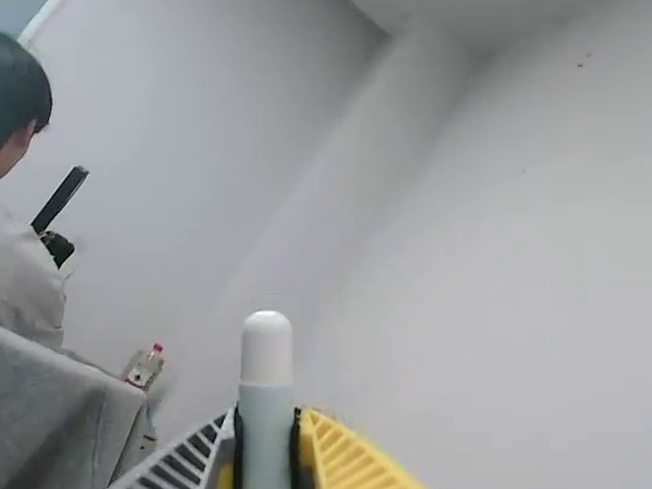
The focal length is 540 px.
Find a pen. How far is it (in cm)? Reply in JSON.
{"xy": [267, 445], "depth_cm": 12.5}
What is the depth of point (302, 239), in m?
1.705
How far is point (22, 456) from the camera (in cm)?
56.7
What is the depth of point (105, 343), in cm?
178.5
